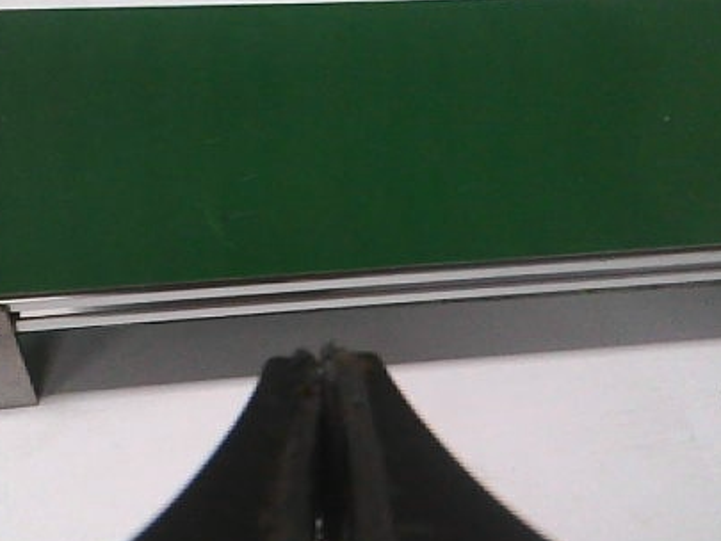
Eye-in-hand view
Input: the depth at the spot at (34, 68), in inches?
Output: 13.8
Input: Estimate how far the spot at (34, 68) lies from the spot at (442, 20) in the physical scene. I need it in inches.
Output: 7.1
Input: What's the depth of the spot at (620, 511) in this frame, in inches?
Output: 13.5
Input: Of the spot at (387, 230) and the spot at (442, 20), which is a longer way from the camera?
Output: spot at (442, 20)
Input: Tell me how far into the scene the spot at (440, 274) sits, measured from the camera. I need it in inches.
Output: 12.4
Input: Tell me the distance from the viewpoint to the spot at (403, 148). I need it in inches.
Output: 13.6
Input: how far apart the spot at (403, 148) and the spot at (620, 511)
I need it in inches.
Output: 6.3
